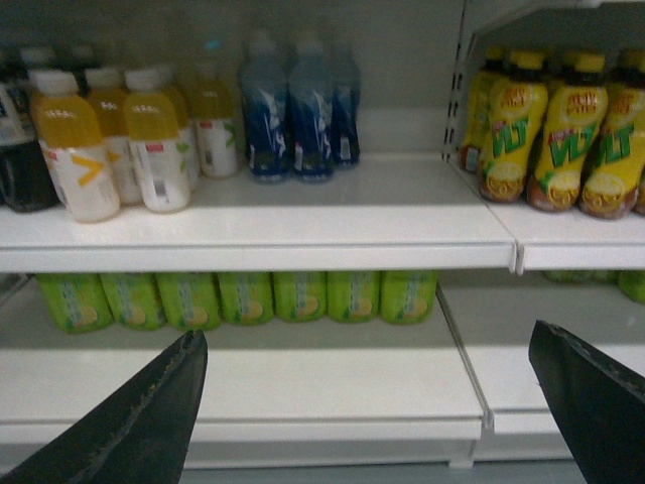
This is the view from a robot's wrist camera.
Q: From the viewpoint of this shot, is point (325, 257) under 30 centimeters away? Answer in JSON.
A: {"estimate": false}
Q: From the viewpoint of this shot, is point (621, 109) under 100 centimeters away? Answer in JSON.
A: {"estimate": true}
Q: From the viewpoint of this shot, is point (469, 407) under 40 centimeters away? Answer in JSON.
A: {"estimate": false}
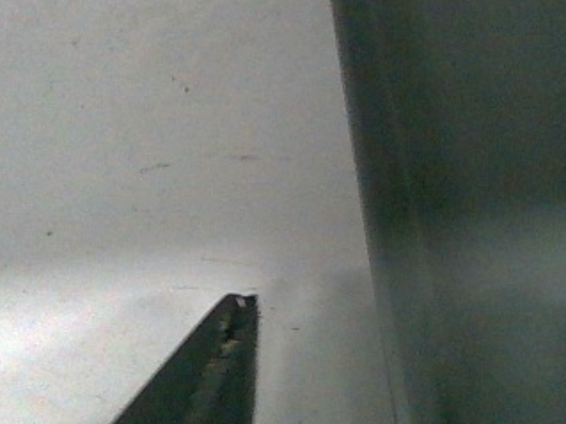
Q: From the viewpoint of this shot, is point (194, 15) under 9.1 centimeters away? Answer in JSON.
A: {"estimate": false}
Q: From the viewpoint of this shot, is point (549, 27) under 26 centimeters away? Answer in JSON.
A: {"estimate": true}
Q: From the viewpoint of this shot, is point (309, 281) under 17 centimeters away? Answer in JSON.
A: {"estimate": true}
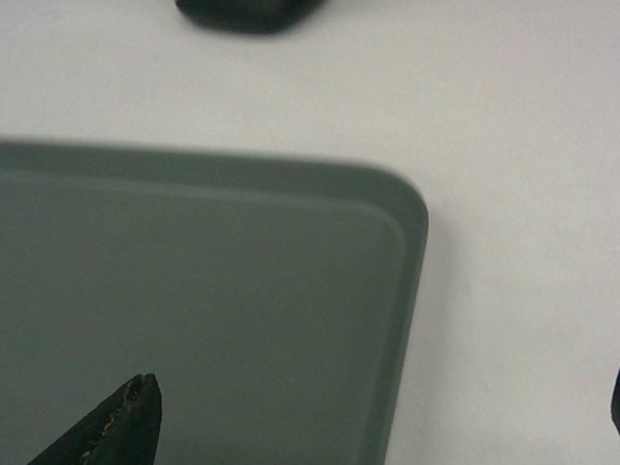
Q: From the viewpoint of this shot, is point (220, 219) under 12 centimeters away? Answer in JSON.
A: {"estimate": false}
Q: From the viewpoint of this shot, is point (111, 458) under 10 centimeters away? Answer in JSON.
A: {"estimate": true}
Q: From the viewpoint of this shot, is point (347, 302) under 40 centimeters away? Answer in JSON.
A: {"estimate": true}
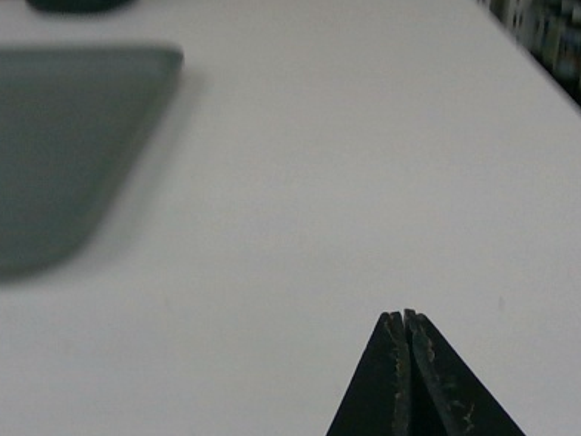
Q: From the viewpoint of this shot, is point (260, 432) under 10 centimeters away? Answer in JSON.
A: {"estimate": false}
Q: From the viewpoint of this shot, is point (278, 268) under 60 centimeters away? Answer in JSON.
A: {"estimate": true}
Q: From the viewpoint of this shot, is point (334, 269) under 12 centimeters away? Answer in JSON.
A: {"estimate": false}
